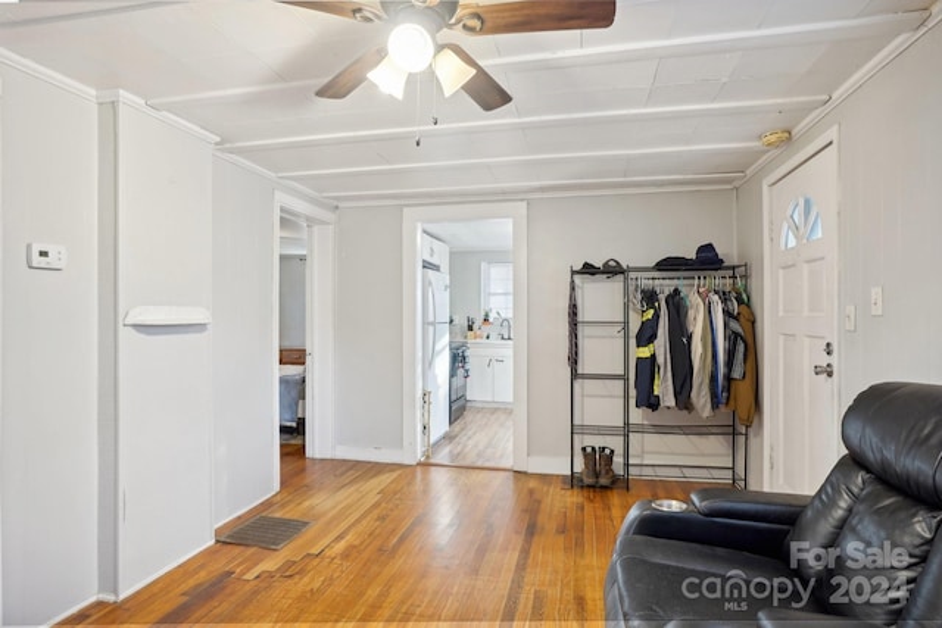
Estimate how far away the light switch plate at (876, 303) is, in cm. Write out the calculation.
Opposite edges: (876, 286), (876, 316)
Physical span ~ 11.5 cm
Span in the image = 316 - 286 = 30 px
Focal length ~ 480 px
Depth = focal length * physical span / span in the image = 480 * 11.5 / 30 = 184.0 cm
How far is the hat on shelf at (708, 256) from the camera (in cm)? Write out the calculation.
Opposite edges: (693, 261), (724, 261)
Physical span ~ 22.1 cm
Span in the image = 724 - 693 = 31 px
Depth = focal length * physical span / span in the image = 480 * 22.1 / 31 = 342.2 cm
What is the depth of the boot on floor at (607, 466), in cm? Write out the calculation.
Opposite edges: (606, 446), (606, 486)
Physical span ~ 29.5 cm
Span in the image = 486 - 446 = 40 px
Depth = focal length * physical span / span in the image = 480 * 29.5 / 40 = 354.0 cm
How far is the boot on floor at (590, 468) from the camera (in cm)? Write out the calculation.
Opposite edges: (589, 445), (589, 486)
Physical span ~ 29.9 cm
Span in the image = 486 - 445 = 41 px
Depth = focal length * physical span / span in the image = 480 * 29.9 / 41 = 350.0 cm
